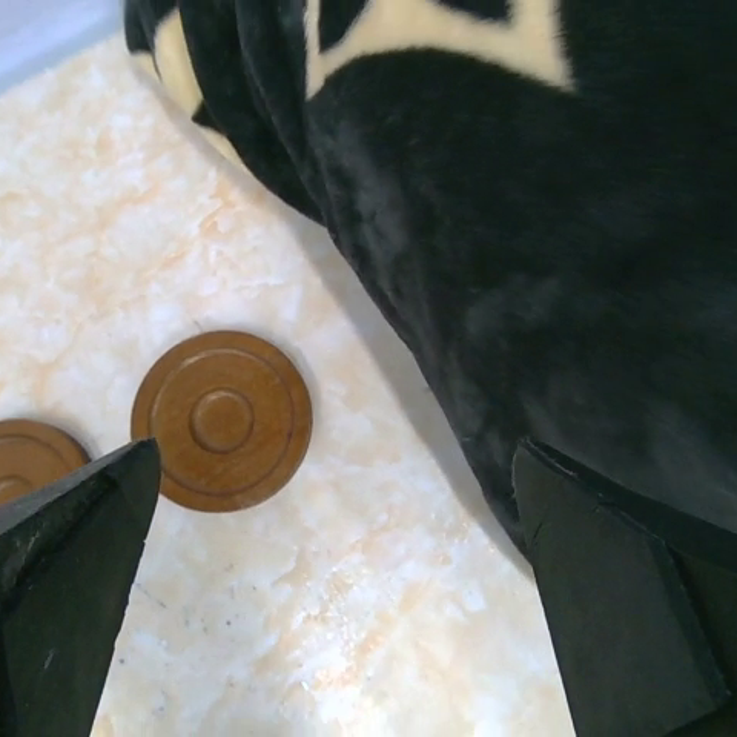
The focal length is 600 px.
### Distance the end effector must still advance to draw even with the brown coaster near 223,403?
5.5 in.

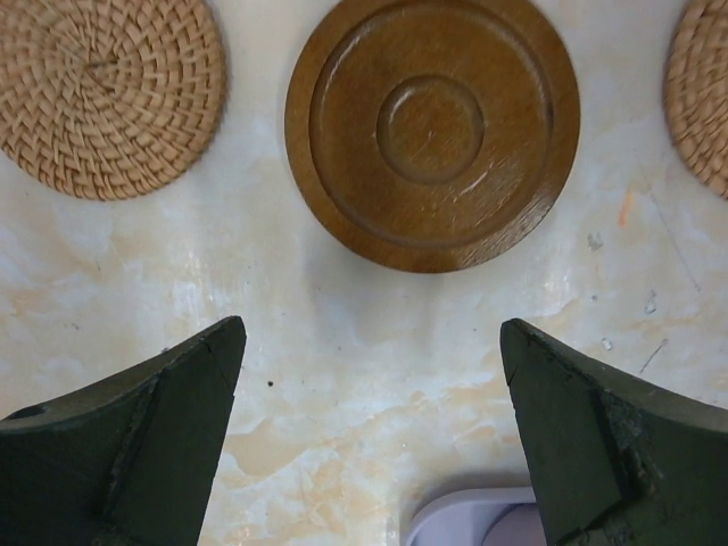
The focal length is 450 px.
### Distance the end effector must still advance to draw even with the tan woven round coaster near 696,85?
3.1 in.

